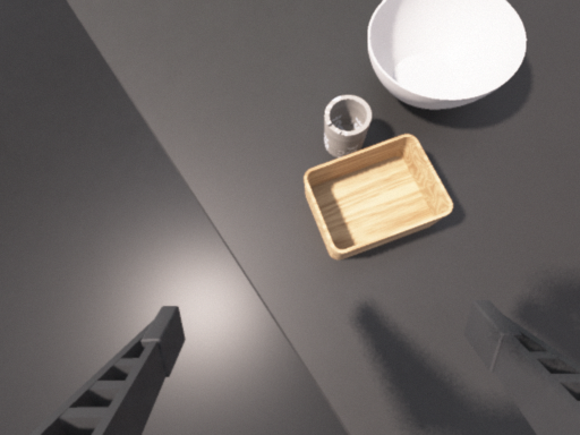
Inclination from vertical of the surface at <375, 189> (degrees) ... 90
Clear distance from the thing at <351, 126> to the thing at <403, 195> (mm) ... 11
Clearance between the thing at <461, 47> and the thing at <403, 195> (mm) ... 27
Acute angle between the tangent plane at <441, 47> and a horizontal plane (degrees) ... 46
